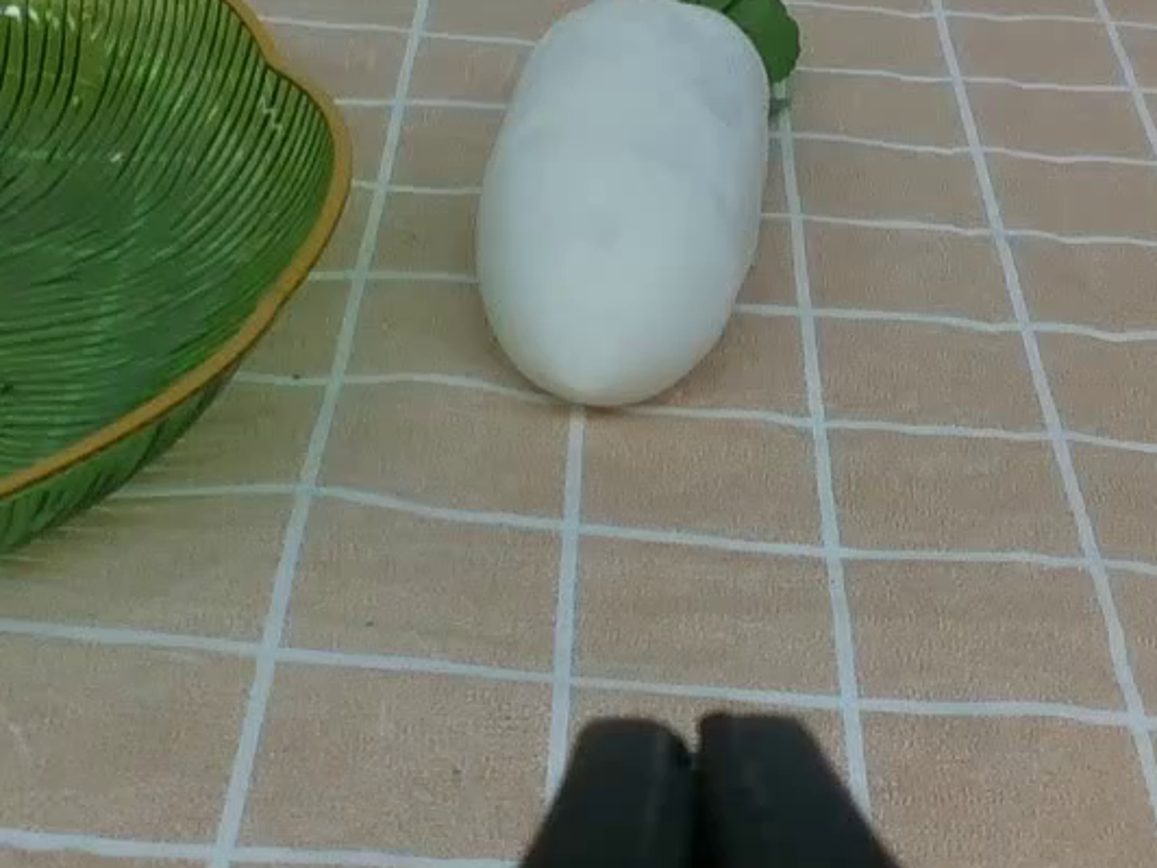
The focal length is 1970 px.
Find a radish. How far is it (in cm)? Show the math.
Pixel: (620, 183)
Edges: (500, 132), (761, 190)
Apparent size = √((761 − 500)² + (190 − 132)²) = 267 px
Actual size ≈ 5.3 cm
Depth = focal length × actual size / apparent size = 1970 × 5.3 / 267 = 39.1 cm
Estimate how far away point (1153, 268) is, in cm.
44.1
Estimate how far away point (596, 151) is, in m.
0.375
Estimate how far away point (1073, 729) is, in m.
0.321
